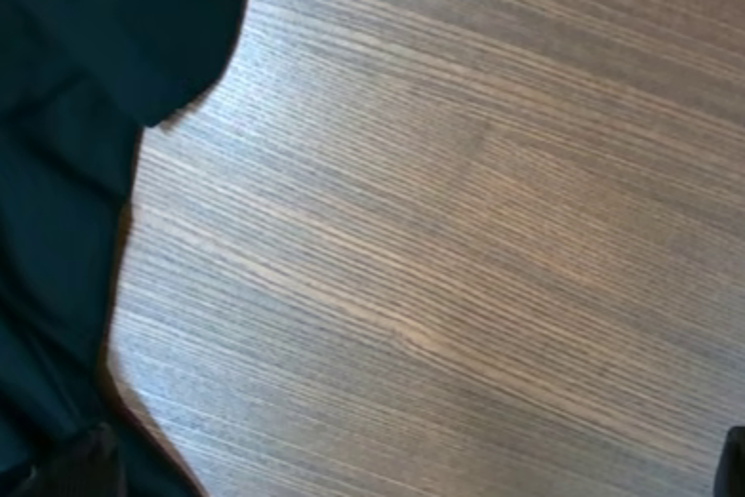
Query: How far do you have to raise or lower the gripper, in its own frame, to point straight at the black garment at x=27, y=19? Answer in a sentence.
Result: The TCP, moving up or down in the gripper's frame to center on the black garment at x=27, y=19, needs to go 44 mm up.
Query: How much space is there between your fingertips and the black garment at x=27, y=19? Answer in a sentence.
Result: Distance from the claw tips to the black garment at x=27, y=19 is estimated at 242 mm.
